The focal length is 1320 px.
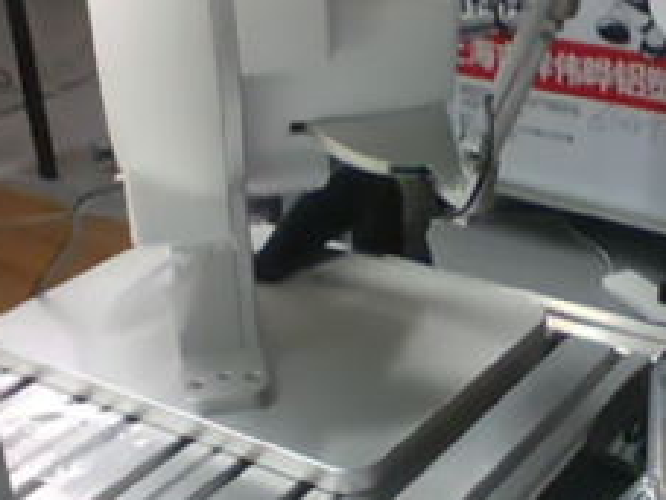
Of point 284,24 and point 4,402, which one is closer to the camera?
point 284,24

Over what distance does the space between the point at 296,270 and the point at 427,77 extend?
0.740ft

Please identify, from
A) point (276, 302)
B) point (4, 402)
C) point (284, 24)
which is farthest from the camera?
point (276, 302)

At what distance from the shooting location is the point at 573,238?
10.027 ft

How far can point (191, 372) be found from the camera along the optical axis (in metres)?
0.734

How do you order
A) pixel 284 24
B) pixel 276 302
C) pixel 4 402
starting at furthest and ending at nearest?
1. pixel 276 302
2. pixel 4 402
3. pixel 284 24

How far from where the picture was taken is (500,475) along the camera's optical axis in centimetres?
67.0

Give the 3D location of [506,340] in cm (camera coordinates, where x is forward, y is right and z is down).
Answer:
(76.3, 10.1, 5.3)

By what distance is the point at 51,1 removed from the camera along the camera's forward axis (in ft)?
15.161

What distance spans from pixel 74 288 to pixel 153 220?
164 millimetres

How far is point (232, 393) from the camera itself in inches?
28.10

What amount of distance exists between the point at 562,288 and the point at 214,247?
217.8 cm

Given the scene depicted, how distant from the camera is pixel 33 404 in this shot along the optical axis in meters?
0.759

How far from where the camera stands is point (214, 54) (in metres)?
0.633

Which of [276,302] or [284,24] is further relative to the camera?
[276,302]

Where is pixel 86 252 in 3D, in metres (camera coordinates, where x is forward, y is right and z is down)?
(3.197, -0.580, 0.009)

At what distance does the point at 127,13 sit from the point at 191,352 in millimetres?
203

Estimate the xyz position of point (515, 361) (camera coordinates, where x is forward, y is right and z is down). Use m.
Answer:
(0.757, 0.106, 0.064)

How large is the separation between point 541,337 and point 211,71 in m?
0.268

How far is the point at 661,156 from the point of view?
271.2 cm

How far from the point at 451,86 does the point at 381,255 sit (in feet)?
0.753

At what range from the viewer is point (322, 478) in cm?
66.3
